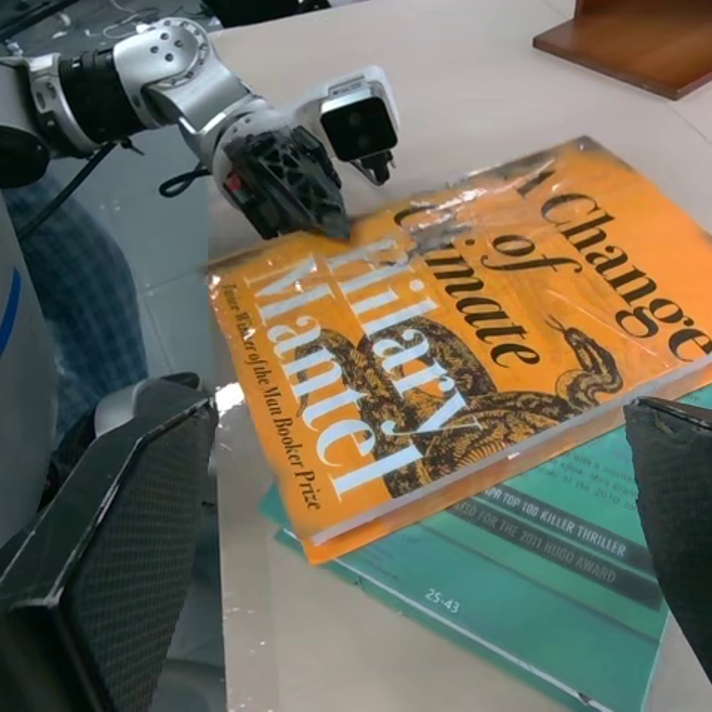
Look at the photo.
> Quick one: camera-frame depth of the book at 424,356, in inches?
About 11.4 in
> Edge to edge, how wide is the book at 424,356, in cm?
About 26.0 cm
